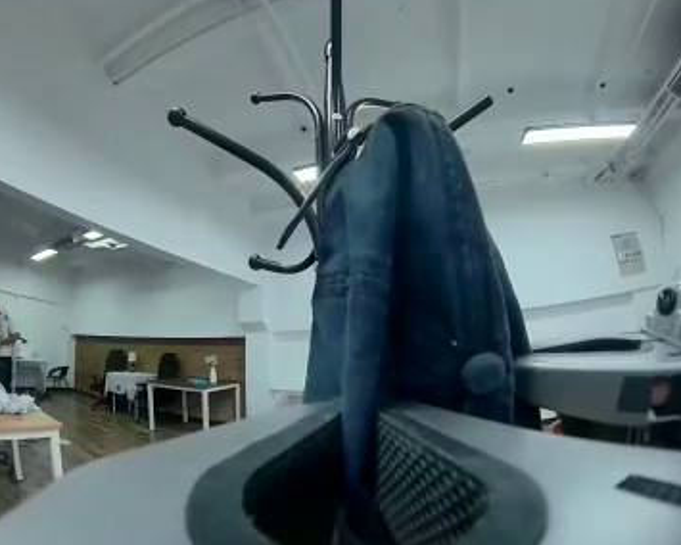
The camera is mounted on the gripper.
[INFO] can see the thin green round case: No
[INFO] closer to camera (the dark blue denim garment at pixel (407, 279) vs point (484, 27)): The dark blue denim garment at pixel (407, 279)
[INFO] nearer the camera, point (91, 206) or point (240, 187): Point (91, 206)
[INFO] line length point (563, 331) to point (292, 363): 3.48 m
